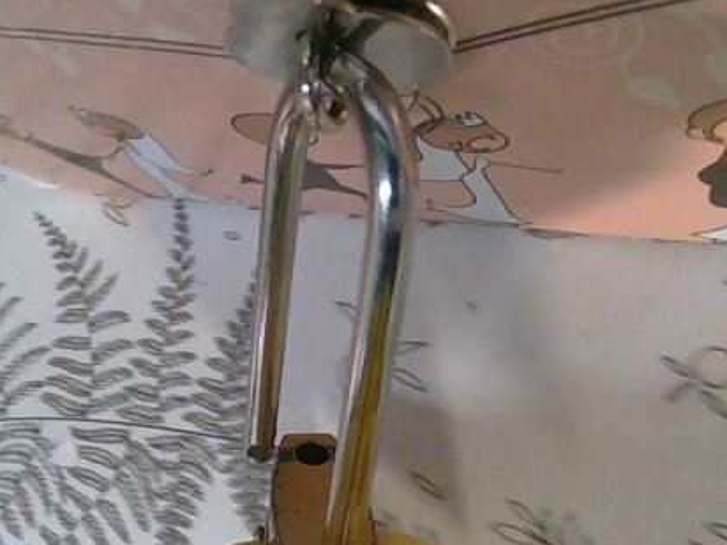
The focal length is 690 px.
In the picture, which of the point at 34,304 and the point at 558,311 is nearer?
the point at 558,311

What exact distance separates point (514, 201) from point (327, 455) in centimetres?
4.6

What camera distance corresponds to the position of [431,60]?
0.231 ft

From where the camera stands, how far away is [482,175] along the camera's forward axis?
0.099 m

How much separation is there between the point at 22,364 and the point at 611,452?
0.124 metres

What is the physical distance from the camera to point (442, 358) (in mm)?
111

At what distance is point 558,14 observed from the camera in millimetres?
66

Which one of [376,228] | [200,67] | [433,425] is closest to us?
[376,228]

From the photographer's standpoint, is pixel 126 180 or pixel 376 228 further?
pixel 126 180

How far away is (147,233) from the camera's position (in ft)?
0.480

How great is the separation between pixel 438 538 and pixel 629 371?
0.121 ft

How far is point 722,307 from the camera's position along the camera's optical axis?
9.8 cm

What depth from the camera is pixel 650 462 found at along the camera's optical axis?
9.5cm

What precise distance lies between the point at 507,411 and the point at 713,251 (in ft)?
0.120

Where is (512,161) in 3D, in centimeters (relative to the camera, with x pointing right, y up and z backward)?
(1.9, 1.4, -9.3)

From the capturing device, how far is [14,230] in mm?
165

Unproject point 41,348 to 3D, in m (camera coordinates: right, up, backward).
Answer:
(-0.072, -0.017, -0.148)

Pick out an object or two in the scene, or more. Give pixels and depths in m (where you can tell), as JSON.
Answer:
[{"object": "padlock", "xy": [311, 508], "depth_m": 0.087}, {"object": "pink box", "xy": [625, 76]}, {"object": "small metal ring", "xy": [332, 115]}]
